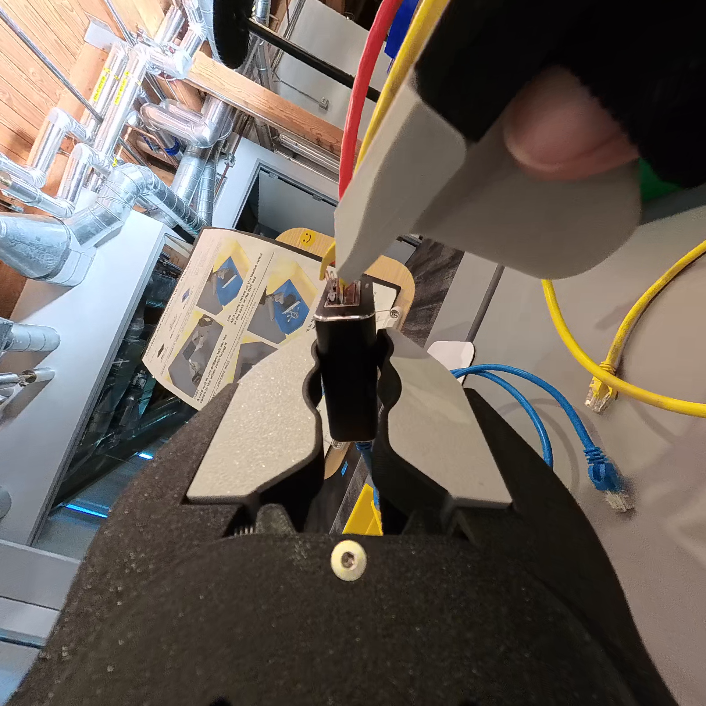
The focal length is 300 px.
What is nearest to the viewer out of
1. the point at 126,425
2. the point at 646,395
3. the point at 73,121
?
the point at 646,395

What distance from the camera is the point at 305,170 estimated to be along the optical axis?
3.933m

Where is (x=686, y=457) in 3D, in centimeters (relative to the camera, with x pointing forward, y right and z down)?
(17.8, 20.1, 6.3)

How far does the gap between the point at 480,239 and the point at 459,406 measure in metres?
0.045

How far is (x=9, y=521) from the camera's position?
2425 millimetres

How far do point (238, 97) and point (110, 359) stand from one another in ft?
8.178

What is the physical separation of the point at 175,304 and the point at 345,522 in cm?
272.5

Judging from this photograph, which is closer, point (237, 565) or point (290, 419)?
point (237, 565)

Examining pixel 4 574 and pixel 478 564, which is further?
pixel 4 574

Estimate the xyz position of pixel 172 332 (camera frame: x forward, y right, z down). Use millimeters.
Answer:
(517, -315, -35)

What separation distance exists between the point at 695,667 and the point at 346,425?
21.1cm

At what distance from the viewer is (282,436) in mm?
76

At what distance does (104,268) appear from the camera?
2439mm

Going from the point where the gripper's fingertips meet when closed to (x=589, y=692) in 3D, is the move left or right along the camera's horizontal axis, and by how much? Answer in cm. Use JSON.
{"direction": "right", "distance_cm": 3.1}

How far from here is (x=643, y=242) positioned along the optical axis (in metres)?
0.261

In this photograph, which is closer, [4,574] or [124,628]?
[124,628]

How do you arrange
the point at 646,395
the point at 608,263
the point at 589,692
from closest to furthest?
the point at 589,692 → the point at 646,395 → the point at 608,263

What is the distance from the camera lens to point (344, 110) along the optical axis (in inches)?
180.07

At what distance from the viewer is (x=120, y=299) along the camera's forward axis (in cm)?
247.4

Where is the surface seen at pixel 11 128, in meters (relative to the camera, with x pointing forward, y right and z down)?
(2.126, -2.448, -1.614)

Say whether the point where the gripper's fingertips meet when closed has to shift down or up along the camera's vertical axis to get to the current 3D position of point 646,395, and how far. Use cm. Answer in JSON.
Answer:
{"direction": "down", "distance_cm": 3.6}

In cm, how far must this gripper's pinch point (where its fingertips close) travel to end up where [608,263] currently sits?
29.6

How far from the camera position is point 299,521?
0.393 m

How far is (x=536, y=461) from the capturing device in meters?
0.071

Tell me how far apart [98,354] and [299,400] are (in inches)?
125.14

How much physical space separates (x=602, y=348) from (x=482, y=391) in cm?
14.7

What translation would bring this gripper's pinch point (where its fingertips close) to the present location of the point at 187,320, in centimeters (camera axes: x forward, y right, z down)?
(35.4, -27.7, -4.6)
